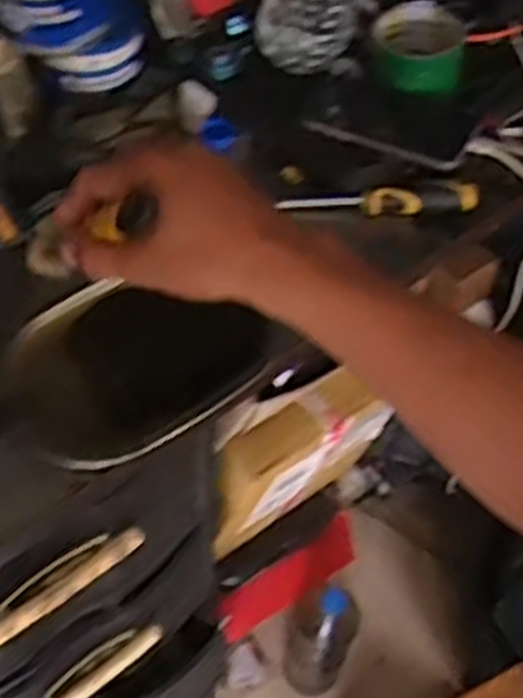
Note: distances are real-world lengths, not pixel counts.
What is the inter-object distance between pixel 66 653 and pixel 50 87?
51.3 cm

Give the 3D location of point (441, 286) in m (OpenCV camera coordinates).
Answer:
(0.242, -0.084, 1.229)

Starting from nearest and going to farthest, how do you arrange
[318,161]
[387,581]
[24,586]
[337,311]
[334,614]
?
[337,311], [24,586], [318,161], [334,614], [387,581]

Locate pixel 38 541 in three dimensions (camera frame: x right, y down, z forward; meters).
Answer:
(-0.177, 0.153, 0.767)

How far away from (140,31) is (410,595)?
970mm

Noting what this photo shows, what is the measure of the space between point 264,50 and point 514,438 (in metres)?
0.553

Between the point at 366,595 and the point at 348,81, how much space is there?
86.7cm

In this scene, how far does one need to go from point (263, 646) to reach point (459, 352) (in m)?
1.103

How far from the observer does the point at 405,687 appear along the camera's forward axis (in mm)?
1431

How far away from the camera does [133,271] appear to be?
19.92 inches

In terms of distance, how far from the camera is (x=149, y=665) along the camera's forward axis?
1.087 m

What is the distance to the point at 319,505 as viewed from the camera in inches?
57.06

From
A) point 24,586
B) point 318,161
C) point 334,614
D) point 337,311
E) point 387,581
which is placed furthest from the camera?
point 387,581

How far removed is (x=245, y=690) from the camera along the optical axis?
1.416 m

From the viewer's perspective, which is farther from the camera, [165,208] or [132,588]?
[132,588]

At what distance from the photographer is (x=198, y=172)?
0.485 m

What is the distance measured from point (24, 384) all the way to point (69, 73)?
0.306m

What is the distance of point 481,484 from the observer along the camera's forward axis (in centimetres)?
45.8

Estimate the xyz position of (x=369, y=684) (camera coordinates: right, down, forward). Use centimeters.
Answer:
(16.2, 49.7, 141.9)

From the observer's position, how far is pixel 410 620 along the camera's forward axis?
1.462 meters

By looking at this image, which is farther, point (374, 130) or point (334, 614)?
point (334, 614)

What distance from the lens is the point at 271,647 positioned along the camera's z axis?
1459 mm

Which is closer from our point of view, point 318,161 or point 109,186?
point 109,186
